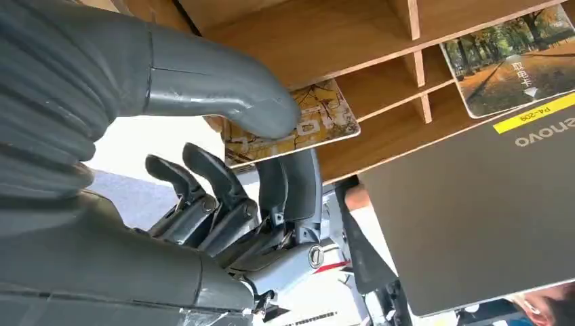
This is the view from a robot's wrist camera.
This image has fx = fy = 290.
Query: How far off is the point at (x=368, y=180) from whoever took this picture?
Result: 13.5 inches.
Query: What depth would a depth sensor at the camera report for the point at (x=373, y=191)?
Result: 13.1 inches.
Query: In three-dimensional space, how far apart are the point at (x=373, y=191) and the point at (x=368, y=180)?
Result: 0.6 inches.
